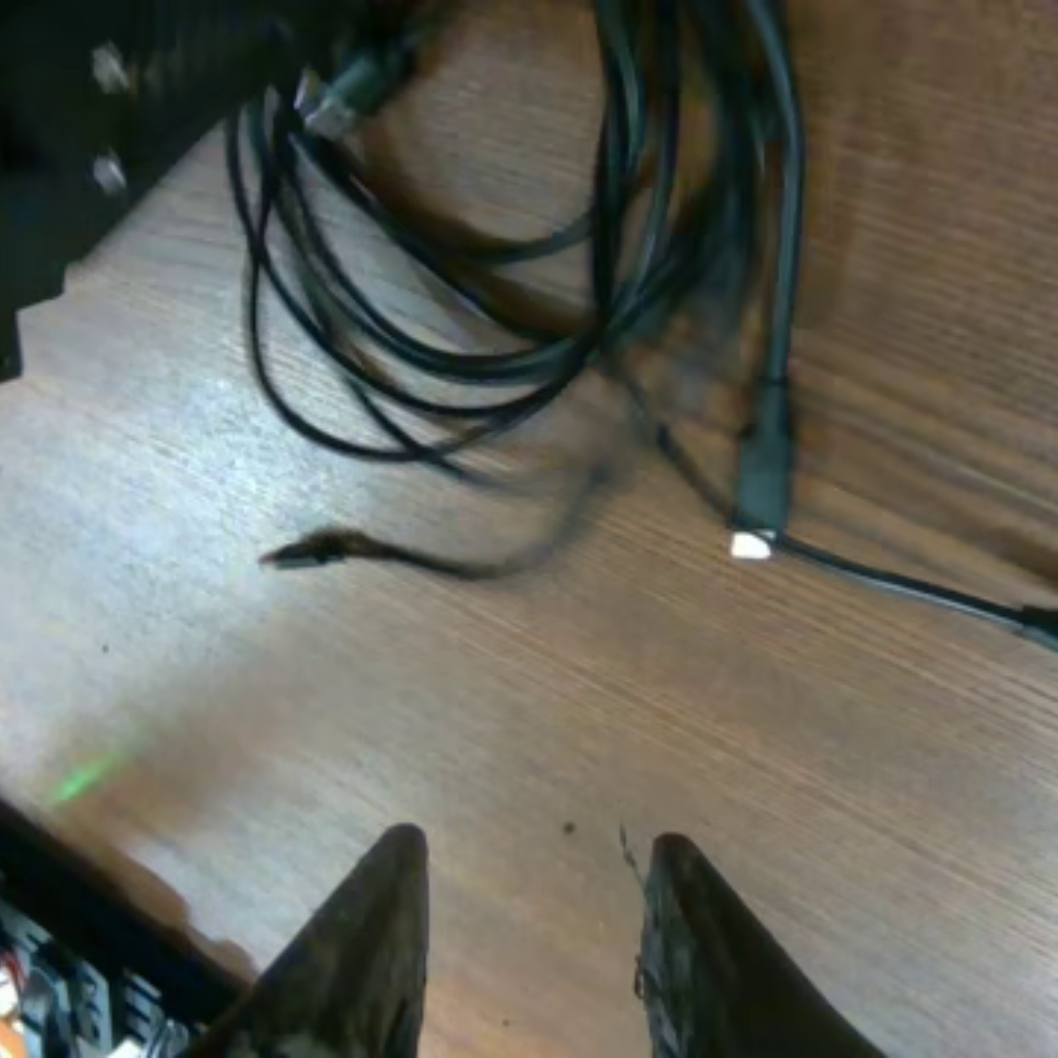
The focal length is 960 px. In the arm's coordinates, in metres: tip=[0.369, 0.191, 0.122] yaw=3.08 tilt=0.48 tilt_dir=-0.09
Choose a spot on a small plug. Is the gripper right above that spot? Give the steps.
Small plug: at (765, 465)
Where the gripper would land: (835, 468)
Offset right in the image ~ -0.015 m
Offset up in the image ~ -0.002 m
Image right, in the arm's axes = (cos(yaw), sin(yaw)) = (cos(3.08), sin(3.08)) = (-0.998, 0.062)
Image up, in the arm's axes = (-sin(yaw), cos(yaw)) = (-0.062, -0.998)
Move = offset right * image right + offset up * image up = -0.015 * (-0.998, 0.062) + (-0.002) * (-0.062, -0.998) = (0.015, 0.001) m
Goal = tip + move = (0.369, 0.191) + (0.015, 0.001) = (0.384, 0.192) m
Length of the move = sqrt(0.015**2 + 0.001**2) = 0.015 m
Lined up (within 0.02 m)? 0.015 < 0.02, so yes
